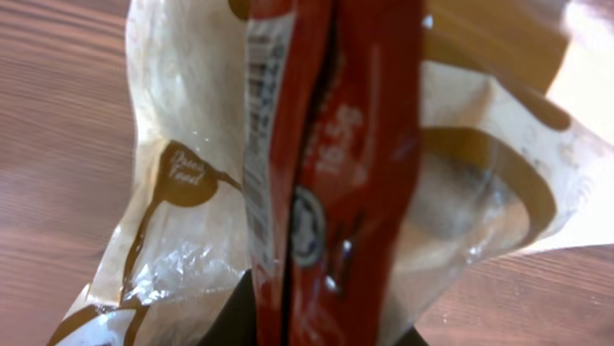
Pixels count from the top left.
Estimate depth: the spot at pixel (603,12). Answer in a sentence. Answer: The depth is 18.6 cm.
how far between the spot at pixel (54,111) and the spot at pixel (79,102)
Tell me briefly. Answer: Best guess: 1.9 cm.
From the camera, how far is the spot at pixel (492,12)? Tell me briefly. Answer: Maybe 18.8 cm.
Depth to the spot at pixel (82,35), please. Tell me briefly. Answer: Looks like 19.5 cm.
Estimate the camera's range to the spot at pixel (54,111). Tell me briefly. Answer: Somewhere near 20.9 cm.
